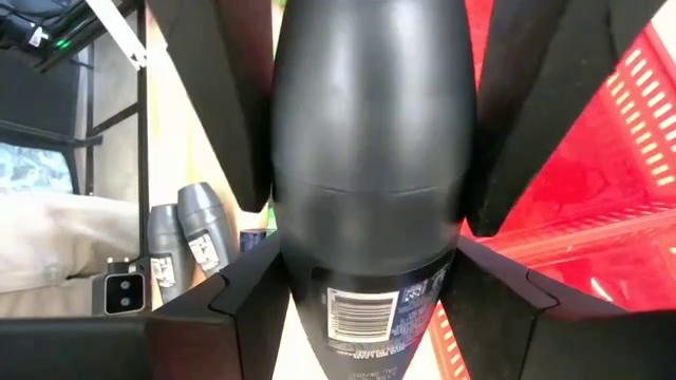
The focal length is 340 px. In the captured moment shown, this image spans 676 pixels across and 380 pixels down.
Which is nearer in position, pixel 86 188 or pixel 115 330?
pixel 115 330

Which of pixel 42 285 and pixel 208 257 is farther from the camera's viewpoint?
pixel 42 285

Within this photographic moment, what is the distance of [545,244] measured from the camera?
188mm

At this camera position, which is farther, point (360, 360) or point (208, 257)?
point (208, 257)

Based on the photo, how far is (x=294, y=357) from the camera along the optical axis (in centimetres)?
31.2

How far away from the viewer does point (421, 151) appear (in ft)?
0.201

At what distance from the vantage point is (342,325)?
0.282 feet

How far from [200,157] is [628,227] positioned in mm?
399

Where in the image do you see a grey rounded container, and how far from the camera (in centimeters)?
(369, 158), 6.1 centimeters

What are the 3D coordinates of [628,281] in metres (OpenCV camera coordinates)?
(0.183, 0.057, 0.213)

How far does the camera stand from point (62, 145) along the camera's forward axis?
2.258m

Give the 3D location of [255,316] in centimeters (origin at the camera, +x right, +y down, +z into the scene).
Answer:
(-1.6, 2.5, 6.9)

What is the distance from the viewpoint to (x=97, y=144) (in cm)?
226.4

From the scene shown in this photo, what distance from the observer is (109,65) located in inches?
93.82

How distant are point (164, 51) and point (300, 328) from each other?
42.4cm

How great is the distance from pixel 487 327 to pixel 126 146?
2438mm

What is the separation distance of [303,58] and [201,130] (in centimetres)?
40.0

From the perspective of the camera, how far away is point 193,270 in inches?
15.08
